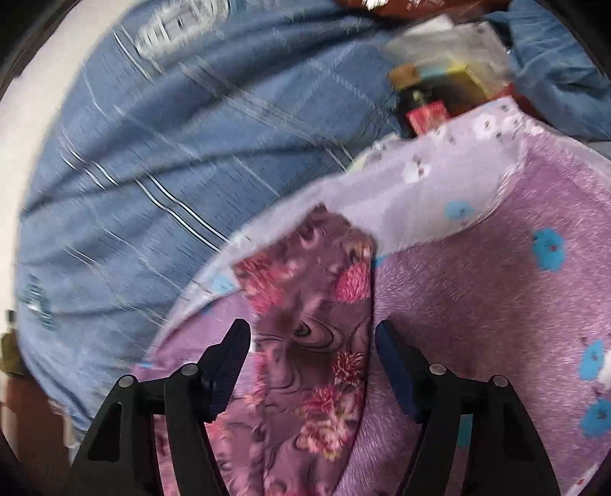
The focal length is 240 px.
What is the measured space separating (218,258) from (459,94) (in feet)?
1.035

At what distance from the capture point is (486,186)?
4.71 inches

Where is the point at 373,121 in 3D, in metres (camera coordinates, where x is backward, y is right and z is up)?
(-0.221, 0.070, 0.157)

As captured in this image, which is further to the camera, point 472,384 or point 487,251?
point 487,251

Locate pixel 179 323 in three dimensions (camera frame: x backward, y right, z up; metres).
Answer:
(-0.265, -0.170, -0.080)

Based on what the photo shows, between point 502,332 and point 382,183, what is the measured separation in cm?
13.7

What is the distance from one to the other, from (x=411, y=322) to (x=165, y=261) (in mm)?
256

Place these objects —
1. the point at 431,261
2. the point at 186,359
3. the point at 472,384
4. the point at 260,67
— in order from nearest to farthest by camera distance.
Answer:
the point at 472,384, the point at 431,261, the point at 260,67, the point at 186,359

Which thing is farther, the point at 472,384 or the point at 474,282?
the point at 474,282

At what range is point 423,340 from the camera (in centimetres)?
11.1

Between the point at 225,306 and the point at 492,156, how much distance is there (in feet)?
0.891

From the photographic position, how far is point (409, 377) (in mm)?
68

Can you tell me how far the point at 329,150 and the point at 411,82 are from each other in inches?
5.20

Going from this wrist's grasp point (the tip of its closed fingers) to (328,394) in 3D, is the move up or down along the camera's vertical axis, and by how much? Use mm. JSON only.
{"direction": "down", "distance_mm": 43}

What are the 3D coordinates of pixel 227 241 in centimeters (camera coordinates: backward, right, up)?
(-23.7, -8.8, 2.1)

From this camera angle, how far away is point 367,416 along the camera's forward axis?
0.350 feet

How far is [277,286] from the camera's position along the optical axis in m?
0.190

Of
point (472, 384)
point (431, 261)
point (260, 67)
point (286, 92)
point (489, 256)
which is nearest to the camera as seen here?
point (472, 384)

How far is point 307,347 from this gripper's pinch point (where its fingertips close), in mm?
27

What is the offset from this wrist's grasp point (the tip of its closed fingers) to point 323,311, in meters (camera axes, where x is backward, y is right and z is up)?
(-0.028, 0.008, 0.002)

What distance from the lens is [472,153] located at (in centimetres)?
13.1

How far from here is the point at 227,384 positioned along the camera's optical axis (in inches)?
3.06

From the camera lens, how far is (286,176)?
0.225 m

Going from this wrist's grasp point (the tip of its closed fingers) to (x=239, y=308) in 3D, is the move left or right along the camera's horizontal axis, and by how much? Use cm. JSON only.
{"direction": "left", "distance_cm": 6.7}

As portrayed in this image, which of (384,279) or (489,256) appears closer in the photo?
(489,256)

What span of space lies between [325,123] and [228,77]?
11.4 cm

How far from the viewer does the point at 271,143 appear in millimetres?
208
